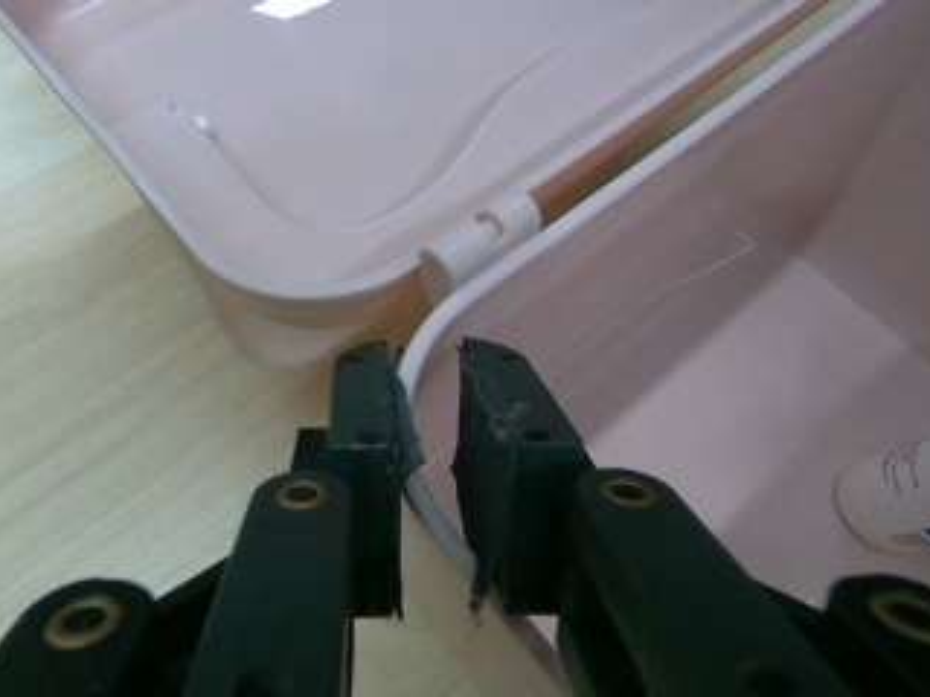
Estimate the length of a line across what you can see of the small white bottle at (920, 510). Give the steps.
True size ≈ 3.3 cm
Edges: (910, 442), (926, 548)
Apparent size = √((926 - 910)² + (548 - 442)²) = 107 px
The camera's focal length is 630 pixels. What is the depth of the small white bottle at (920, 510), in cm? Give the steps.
Depth = focal length · true size / apparent size = 630 · 3.3 / 107 = 19.4 cm
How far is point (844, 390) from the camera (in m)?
0.228
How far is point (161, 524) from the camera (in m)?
0.203
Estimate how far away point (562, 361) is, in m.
0.220
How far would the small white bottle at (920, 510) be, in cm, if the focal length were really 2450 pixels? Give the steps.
Depth = focal length · true size / apparent size = 2450 · 3.3 / 107 = 75.6 cm
